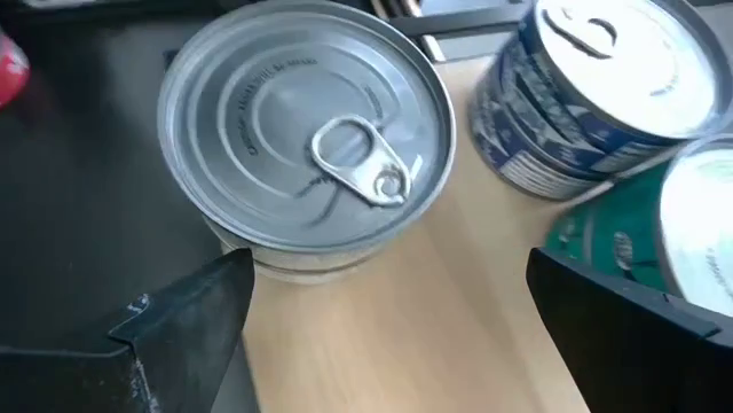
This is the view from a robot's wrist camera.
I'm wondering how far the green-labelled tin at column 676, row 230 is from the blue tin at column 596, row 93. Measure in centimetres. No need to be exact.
5
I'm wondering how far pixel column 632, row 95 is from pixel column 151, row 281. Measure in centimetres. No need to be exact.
31
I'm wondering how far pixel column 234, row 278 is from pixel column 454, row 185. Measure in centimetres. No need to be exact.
12
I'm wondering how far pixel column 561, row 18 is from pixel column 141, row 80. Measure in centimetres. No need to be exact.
35
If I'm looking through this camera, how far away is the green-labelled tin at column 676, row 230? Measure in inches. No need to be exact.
5
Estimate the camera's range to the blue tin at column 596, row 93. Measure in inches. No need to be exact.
5
